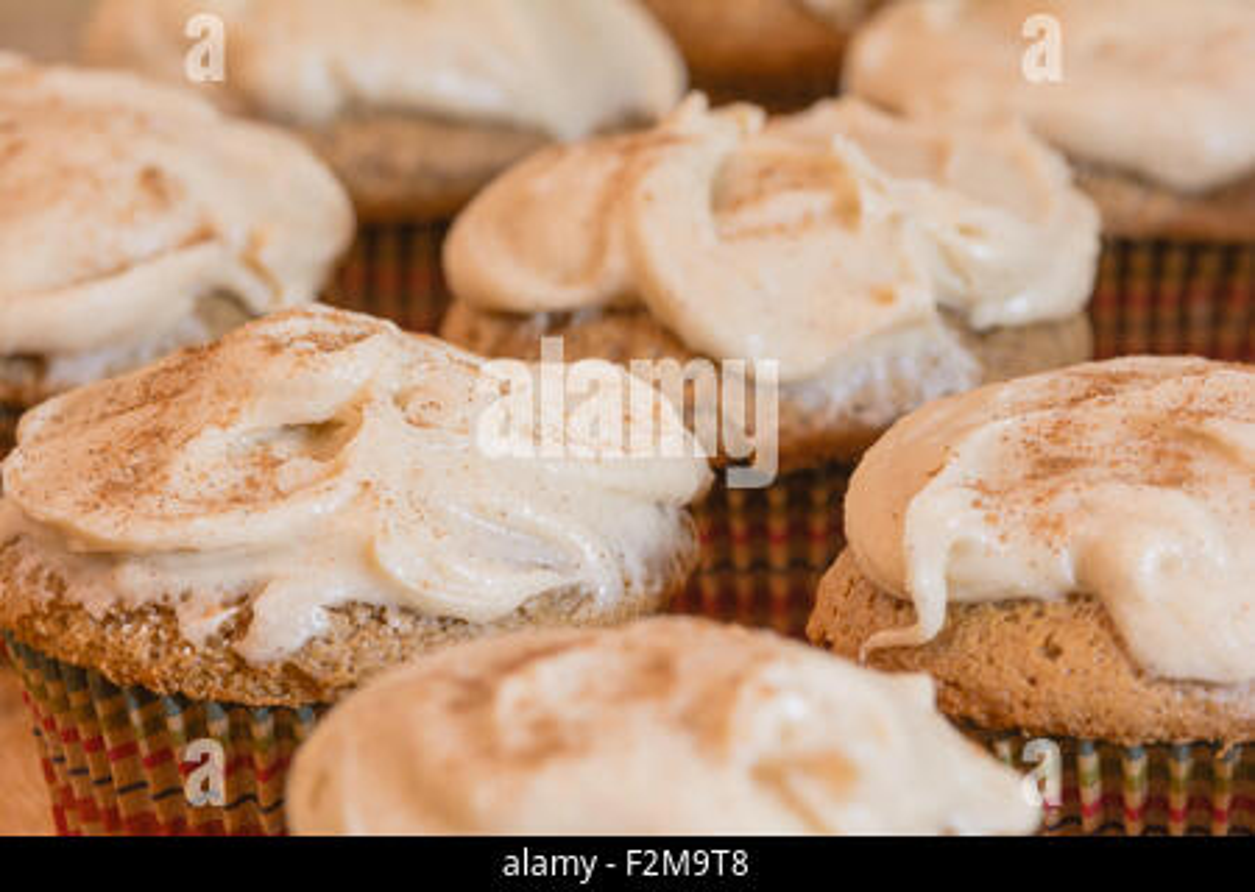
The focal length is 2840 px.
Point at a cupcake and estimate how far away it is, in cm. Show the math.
Position in the image: (645, 742)
Opposite edges: (310, 742), (1019, 781)
Size in pixels = √((1019 − 310)² + (781 − 742)²) = 710 px
True size ≈ 6.6 cm
Depth = focal length × true size / size in pixels = 2840 × 6.6 / 710 = 26.4 cm
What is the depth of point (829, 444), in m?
0.380
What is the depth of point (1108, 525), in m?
0.308
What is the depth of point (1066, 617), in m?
0.312
